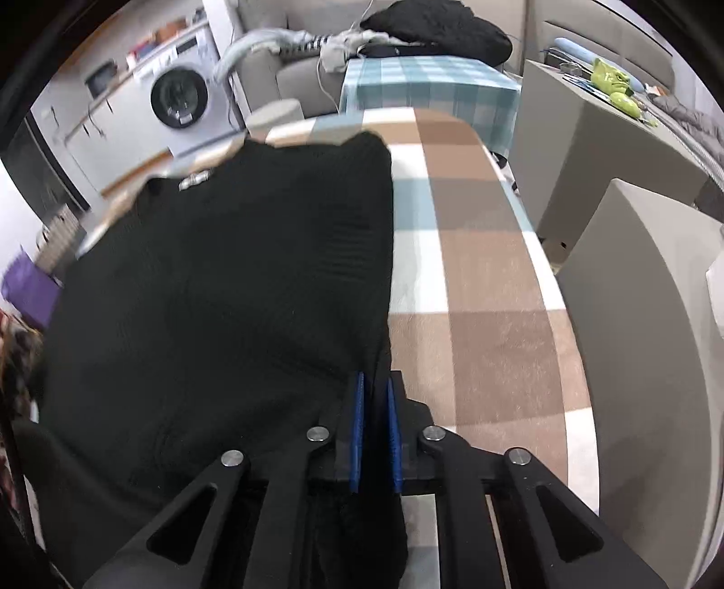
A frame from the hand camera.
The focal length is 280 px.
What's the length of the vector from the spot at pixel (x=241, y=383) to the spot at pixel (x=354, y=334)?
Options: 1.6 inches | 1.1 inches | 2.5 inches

2.5 inches

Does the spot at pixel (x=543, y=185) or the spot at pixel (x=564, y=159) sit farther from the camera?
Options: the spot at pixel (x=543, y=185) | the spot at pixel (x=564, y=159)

the spot at pixel (x=543, y=185)

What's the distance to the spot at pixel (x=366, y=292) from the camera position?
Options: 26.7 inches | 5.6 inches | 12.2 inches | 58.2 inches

5.6 inches

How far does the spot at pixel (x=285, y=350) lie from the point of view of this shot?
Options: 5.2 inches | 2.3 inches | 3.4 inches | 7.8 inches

5.2 inches

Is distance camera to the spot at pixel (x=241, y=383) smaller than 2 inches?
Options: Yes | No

No

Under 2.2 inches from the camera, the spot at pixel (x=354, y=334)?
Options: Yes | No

No

